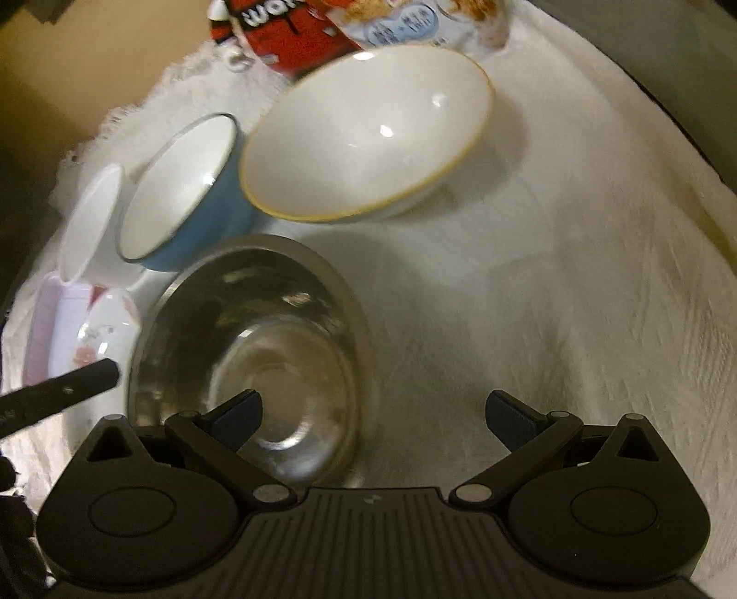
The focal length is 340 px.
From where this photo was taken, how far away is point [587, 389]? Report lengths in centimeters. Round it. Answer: 14
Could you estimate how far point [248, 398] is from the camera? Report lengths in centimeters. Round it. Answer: 12
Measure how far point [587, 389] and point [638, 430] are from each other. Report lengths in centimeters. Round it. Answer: 8
